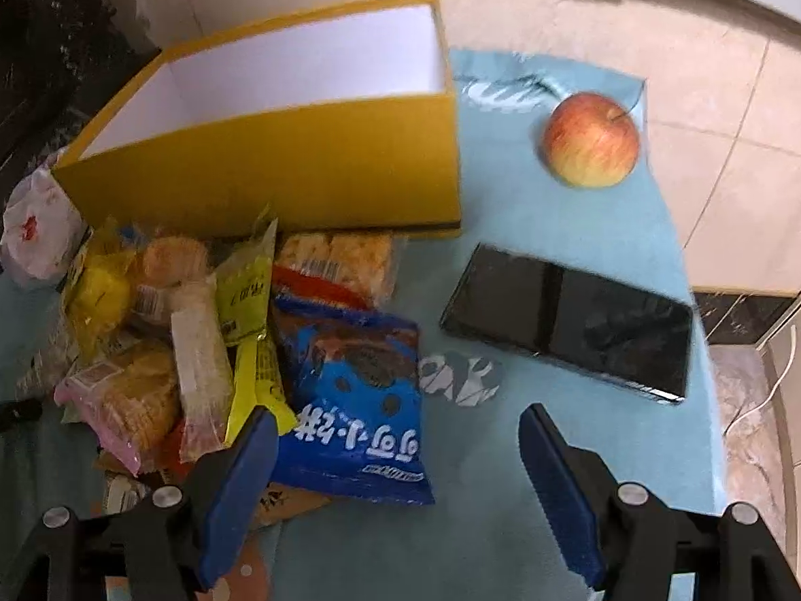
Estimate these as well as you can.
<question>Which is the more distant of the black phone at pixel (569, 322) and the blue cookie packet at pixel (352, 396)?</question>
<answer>The black phone</answer>
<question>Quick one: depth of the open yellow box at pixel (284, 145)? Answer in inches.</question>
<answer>9.1 inches</answer>
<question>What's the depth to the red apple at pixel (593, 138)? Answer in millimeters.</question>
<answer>265 millimeters</answer>
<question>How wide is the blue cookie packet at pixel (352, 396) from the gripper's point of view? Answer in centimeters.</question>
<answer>6.6 centimeters</answer>
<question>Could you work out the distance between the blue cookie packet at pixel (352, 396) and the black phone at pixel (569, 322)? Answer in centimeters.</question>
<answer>14.1 centimeters</answer>
